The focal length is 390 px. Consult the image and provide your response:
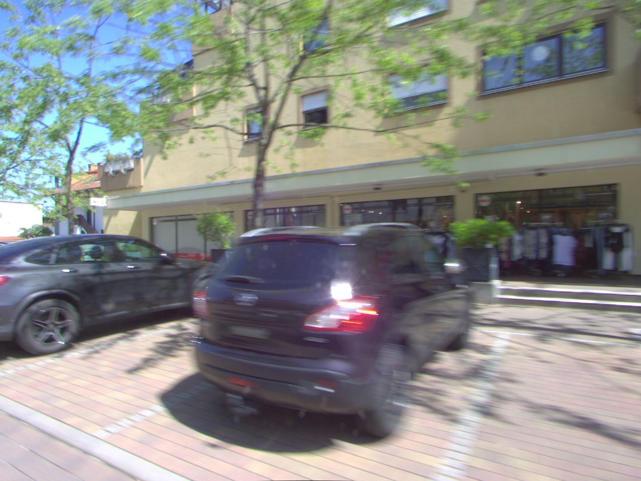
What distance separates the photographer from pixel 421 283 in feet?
11.3

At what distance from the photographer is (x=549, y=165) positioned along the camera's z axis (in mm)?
9006

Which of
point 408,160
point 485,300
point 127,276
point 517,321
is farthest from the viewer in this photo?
point 408,160

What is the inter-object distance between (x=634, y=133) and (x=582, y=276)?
3.75 m

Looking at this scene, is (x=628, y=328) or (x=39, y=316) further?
(x=628, y=328)

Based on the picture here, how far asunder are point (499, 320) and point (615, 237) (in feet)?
14.5

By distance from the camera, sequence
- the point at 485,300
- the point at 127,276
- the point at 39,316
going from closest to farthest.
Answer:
the point at 39,316 < the point at 127,276 < the point at 485,300

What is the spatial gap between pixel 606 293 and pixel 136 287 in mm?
8668

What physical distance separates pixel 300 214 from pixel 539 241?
8564mm

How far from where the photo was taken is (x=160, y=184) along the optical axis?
19128mm

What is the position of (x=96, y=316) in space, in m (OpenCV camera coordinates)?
(-3.36, 1.10, 5.76)

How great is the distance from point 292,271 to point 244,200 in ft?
41.4

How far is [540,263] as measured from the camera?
10.5 meters

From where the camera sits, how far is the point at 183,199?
598 inches

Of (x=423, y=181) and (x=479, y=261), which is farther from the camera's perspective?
(x=423, y=181)

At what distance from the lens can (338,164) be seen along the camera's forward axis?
14072 millimetres

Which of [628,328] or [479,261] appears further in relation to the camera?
[479,261]

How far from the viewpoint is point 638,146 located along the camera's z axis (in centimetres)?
825

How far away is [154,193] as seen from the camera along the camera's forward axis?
633 inches

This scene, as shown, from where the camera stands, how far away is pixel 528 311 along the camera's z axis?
757cm

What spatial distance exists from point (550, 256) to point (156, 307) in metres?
9.19

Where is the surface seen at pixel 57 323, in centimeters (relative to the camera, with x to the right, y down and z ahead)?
(-366, 111, 531)

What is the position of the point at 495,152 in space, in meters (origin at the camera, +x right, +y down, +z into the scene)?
(4.15, -2.01, 9.55)
